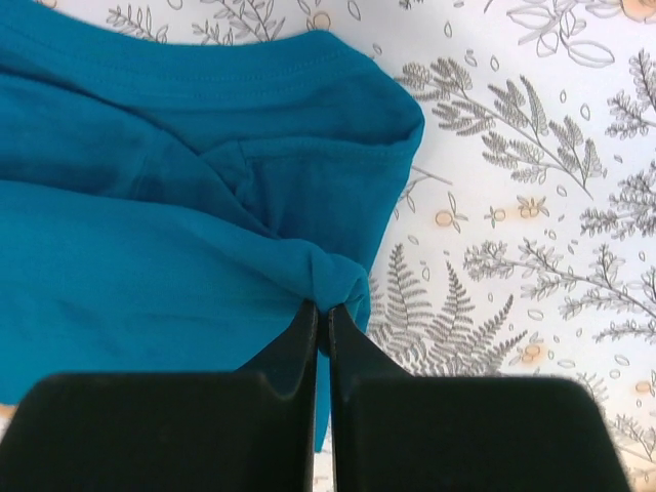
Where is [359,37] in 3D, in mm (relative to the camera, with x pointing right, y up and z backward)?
(13, 90, -169)

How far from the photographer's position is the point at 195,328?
0.199m

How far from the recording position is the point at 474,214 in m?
0.204

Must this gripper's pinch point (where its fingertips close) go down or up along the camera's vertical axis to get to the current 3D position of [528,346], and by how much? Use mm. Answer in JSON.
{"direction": "down", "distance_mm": 39}

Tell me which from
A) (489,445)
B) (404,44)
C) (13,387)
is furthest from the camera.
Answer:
(13,387)

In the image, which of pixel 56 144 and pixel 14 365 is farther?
pixel 14 365

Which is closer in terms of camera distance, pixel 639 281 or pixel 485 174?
pixel 485 174

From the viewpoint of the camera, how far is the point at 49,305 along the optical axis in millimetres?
207

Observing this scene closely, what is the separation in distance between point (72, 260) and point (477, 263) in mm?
197

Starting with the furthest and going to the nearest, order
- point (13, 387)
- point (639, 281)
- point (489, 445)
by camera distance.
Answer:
point (13, 387) → point (639, 281) → point (489, 445)

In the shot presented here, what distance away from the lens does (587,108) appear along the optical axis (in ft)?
0.581

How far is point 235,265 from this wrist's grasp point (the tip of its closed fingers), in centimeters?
4.4

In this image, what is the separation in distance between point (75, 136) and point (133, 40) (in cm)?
5.5

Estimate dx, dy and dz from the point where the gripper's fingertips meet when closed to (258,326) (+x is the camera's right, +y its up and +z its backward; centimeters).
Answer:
(-3.1, -1.7, -4.1)

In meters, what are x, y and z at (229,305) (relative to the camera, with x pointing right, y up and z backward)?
(-0.045, -0.025, -0.181)

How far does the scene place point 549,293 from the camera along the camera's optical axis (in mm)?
222

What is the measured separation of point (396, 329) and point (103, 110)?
0.627 feet

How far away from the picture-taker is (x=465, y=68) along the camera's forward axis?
17.3 cm

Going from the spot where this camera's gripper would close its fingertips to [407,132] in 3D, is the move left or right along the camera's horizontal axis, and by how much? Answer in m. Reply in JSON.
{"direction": "right", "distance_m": 0.037}

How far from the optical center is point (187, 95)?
179 mm

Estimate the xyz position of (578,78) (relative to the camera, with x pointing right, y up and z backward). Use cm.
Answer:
(10.8, 7.4, -17.2)

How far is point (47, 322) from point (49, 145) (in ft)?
0.305

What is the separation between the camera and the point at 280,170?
0.192 metres

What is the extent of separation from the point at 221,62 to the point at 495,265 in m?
0.169

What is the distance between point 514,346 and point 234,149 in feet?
0.641

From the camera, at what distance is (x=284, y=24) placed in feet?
0.554

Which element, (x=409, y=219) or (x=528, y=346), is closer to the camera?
(x=409, y=219)
